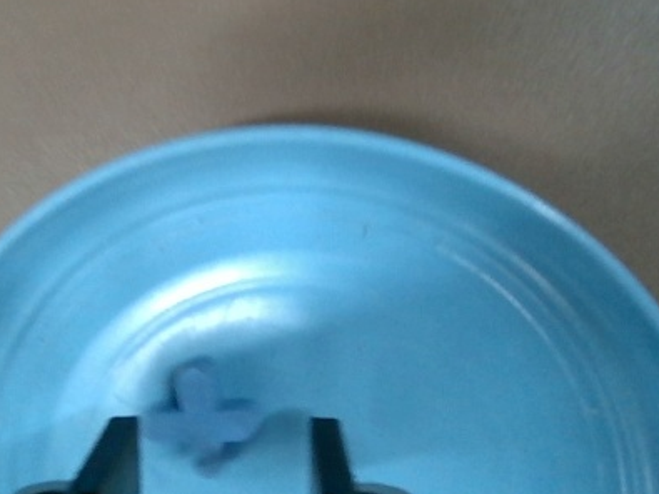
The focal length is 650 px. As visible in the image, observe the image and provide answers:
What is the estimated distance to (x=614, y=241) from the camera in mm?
168

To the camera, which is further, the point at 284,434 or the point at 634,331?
the point at 284,434

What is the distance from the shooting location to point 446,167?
0.139 metres

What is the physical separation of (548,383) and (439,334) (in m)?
0.028

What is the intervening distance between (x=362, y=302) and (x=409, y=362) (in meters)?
0.019

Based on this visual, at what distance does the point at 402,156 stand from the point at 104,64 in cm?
8.2

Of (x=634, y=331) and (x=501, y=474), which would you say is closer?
(x=634, y=331)

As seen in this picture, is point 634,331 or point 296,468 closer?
point 634,331

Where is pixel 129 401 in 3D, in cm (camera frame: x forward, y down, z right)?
(16.9, 4.1, -5.4)

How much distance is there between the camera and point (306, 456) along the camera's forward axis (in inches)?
6.74

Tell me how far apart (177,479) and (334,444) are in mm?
53

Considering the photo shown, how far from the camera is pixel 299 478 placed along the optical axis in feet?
0.563

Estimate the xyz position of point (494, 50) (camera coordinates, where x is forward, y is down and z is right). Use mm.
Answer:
(161, -48, 40)

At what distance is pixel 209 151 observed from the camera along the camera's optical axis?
141 mm

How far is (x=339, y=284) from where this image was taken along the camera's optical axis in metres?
0.163

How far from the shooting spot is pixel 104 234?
153 mm

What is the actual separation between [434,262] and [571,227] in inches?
1.27

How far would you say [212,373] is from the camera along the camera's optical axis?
6.55 inches

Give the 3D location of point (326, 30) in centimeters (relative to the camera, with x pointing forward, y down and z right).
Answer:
(16.0, -5.4, -0.1)

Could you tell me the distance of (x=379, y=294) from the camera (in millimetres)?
163

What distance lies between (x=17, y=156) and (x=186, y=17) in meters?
0.059
